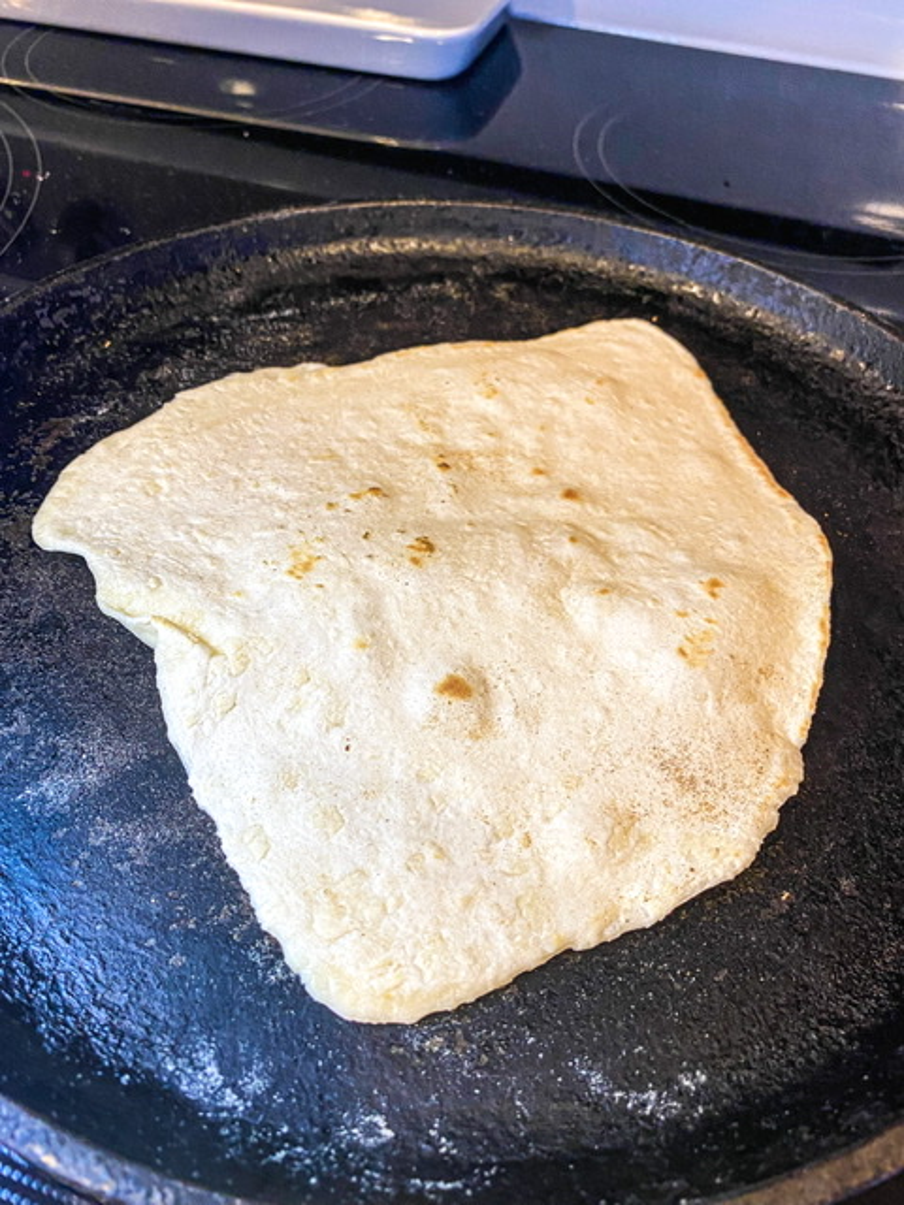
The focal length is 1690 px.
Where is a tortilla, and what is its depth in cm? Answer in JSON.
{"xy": [464, 642], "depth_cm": 44.2}
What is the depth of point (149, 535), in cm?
46.9
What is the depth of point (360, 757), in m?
0.42
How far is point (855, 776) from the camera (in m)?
0.44
